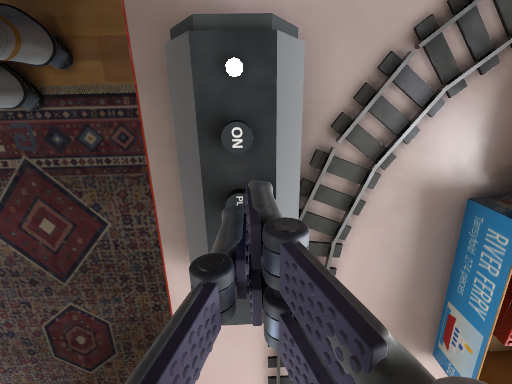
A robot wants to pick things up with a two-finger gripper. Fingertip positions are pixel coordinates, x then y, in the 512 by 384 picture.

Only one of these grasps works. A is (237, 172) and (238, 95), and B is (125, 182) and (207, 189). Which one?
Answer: A

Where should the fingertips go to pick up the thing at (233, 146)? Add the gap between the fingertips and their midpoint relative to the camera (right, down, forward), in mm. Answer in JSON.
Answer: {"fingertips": [[203, 131], [272, 141]], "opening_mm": 38, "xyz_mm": [-10, -31, 152]}

